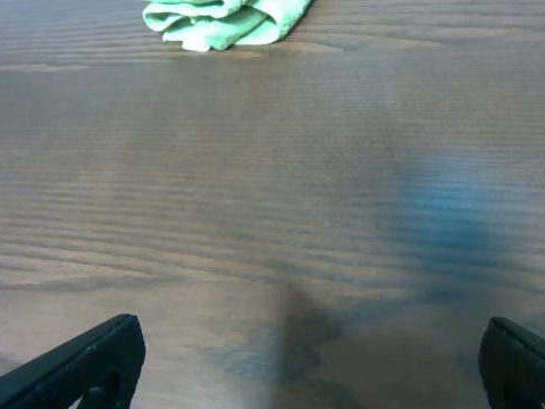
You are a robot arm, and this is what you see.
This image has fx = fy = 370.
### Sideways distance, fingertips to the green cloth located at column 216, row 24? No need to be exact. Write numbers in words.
Seven centimetres to the left.

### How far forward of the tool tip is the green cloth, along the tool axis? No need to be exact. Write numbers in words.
Twenty-five centimetres.

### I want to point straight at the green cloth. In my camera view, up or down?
Up.

